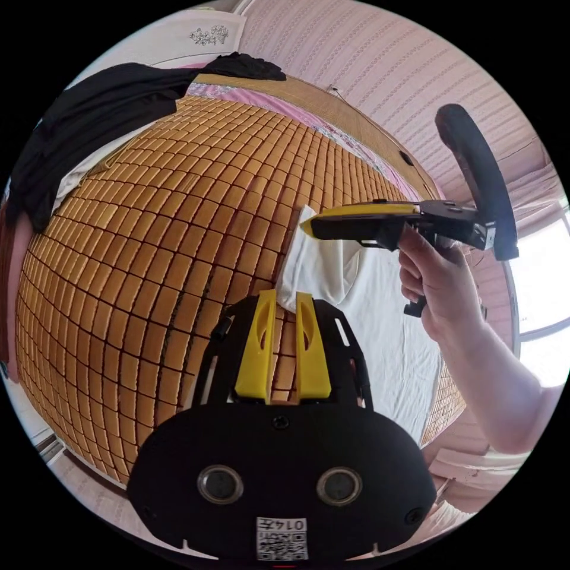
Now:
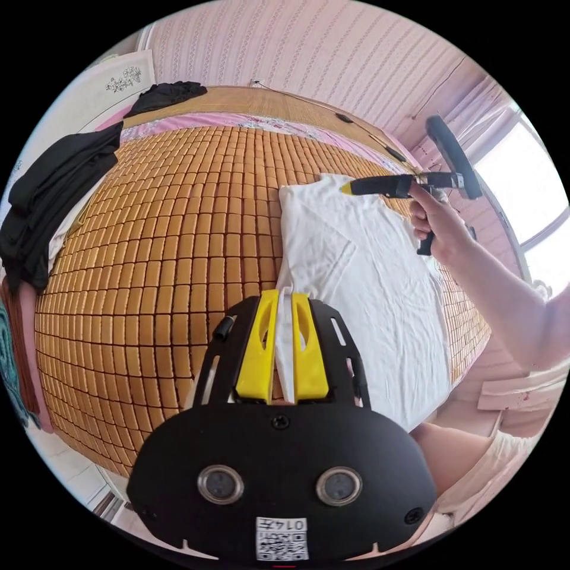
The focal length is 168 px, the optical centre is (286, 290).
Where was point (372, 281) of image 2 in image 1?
[396, 345]
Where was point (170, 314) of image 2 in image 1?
[190, 334]
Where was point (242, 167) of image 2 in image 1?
[312, 178]
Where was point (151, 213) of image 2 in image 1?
[196, 190]
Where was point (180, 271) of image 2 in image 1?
[215, 282]
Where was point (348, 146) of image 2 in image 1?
[406, 191]
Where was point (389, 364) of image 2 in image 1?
hidden
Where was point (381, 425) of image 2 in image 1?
on the gripper
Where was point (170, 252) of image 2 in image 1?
[208, 251]
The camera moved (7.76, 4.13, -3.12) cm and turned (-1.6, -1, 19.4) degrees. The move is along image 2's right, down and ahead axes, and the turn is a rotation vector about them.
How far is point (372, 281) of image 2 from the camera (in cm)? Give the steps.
In image 1: (396, 345)
Lens distortion: too large to triangulate
Depth by eye ~ 32.3 cm
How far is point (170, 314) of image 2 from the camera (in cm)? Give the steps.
In image 1: (190, 334)
Lens distortion: too large to triangulate
Depth by eye ~ 19.5 cm
